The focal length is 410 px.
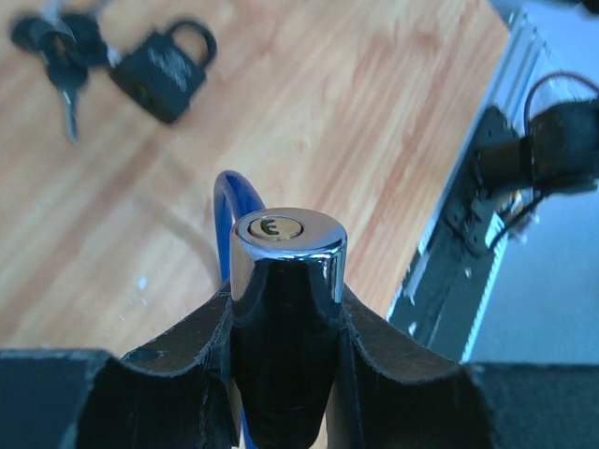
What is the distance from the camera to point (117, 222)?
0.283m

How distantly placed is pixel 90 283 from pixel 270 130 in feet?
0.635

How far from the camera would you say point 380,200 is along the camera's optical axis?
1.376 feet

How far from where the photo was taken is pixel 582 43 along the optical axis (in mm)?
630

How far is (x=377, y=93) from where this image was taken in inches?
17.30

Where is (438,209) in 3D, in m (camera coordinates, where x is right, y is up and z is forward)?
(0.158, 0.018, 0.466)

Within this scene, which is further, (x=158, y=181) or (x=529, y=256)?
(x=529, y=256)

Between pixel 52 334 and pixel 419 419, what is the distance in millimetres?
273

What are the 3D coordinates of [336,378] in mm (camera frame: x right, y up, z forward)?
(9, -37, 97)

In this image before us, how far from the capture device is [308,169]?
1.238 ft

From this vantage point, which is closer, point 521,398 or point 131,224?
point 521,398

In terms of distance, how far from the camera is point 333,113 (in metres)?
0.402

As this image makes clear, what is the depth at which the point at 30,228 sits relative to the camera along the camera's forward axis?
255 mm

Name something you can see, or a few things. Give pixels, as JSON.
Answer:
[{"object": "cable lock", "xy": [288, 245]}]

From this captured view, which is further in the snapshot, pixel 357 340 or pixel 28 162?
pixel 28 162

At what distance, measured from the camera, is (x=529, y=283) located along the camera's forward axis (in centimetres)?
54.2

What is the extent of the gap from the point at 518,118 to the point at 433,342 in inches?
14.29

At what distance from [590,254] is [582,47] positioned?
1.062 feet
